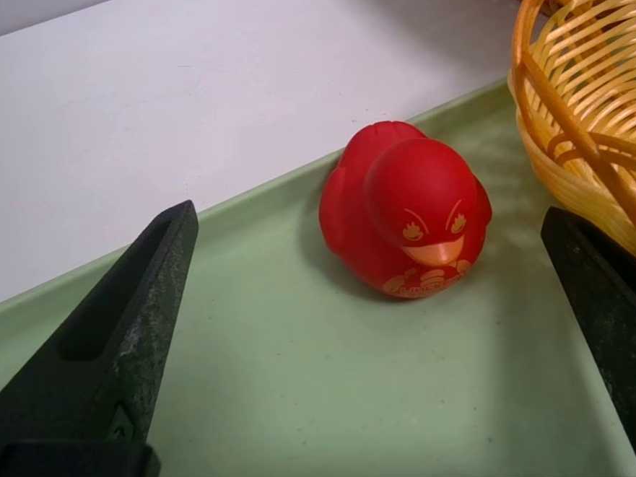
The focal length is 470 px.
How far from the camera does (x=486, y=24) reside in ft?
0.654

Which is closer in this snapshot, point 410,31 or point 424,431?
point 424,431

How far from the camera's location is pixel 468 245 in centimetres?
10.8

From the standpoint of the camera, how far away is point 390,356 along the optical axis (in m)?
0.123

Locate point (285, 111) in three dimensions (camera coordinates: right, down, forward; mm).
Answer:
(-12, -49, 179)

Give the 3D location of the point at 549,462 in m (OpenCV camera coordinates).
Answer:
(0.053, 0.052, 0.105)

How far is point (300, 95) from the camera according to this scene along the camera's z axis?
0.184 metres

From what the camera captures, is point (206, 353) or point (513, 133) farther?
point (513, 133)

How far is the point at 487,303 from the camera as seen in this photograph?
0.421 feet

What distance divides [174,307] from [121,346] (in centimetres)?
2.6

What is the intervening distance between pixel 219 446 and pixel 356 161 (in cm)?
7.9

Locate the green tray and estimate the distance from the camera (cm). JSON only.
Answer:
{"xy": [276, 374], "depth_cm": 12.3}

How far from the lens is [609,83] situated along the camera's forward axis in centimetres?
13.6

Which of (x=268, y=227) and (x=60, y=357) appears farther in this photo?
(x=268, y=227)

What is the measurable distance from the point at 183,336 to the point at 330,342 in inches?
1.63

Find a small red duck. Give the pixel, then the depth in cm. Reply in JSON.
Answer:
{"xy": [405, 213], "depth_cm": 10.0}

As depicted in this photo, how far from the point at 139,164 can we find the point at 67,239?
36mm

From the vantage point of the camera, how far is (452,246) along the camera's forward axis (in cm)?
10.4

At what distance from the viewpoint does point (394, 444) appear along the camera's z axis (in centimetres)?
11.1
